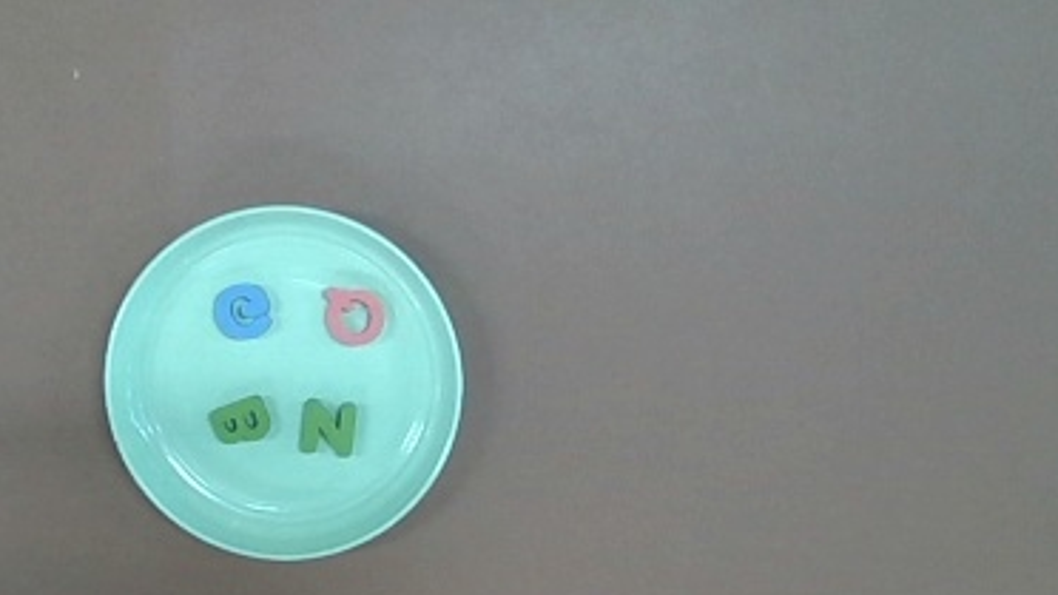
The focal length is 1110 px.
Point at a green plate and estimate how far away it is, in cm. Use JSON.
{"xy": [282, 380], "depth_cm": 62.9}
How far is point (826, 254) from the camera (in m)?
0.618
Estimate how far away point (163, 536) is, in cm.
65.4
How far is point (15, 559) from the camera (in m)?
0.658
